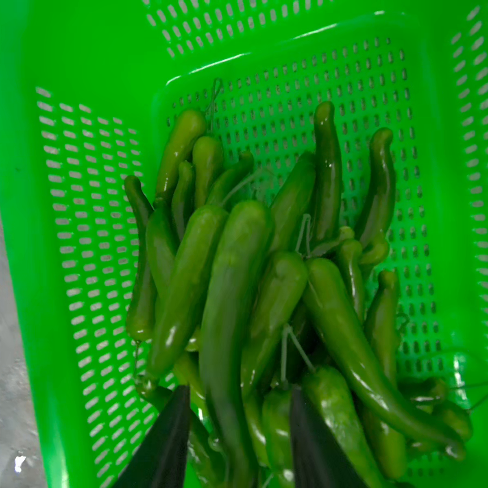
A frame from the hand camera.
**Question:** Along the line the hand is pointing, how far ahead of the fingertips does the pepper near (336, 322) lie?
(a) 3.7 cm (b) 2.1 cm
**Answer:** (a)

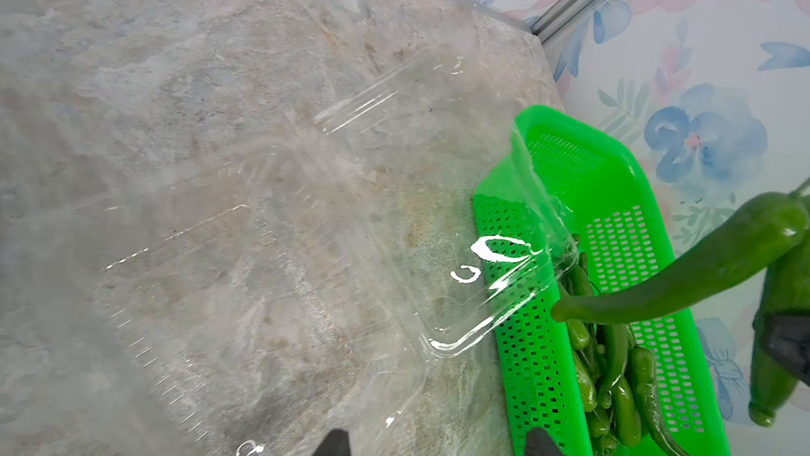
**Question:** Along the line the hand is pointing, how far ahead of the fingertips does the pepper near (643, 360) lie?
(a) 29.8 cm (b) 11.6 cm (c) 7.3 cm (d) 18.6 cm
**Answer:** (d)

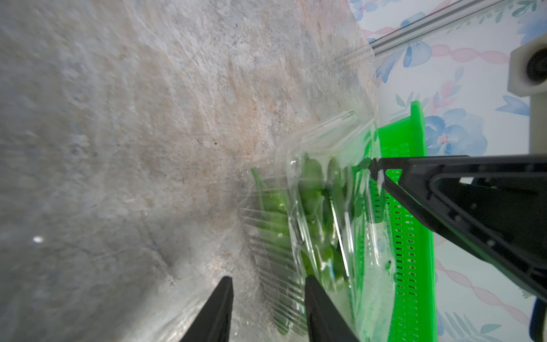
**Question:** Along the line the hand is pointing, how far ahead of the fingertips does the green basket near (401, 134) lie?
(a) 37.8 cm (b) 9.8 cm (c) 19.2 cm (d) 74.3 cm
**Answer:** (c)

